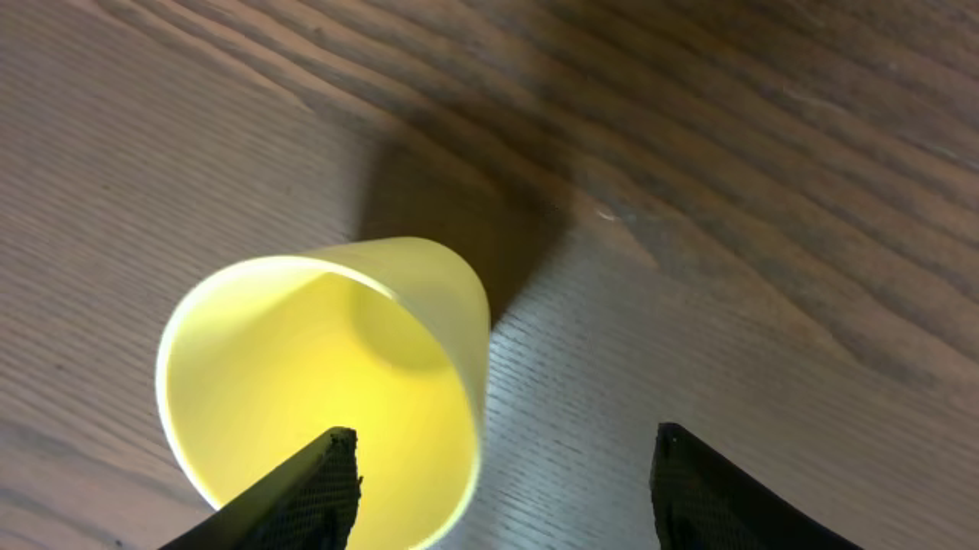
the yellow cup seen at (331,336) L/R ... Left.
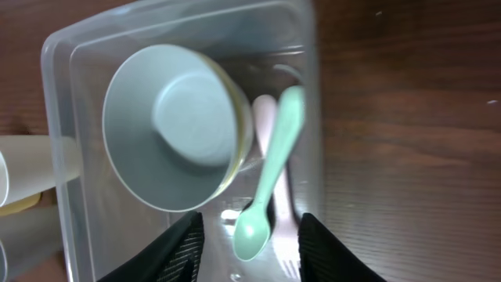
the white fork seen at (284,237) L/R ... Right.
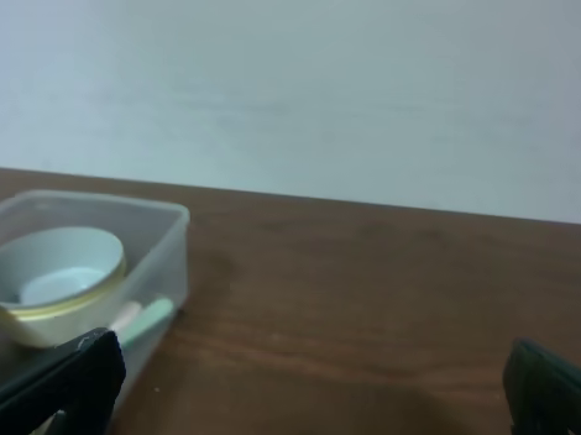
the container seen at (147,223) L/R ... Left.
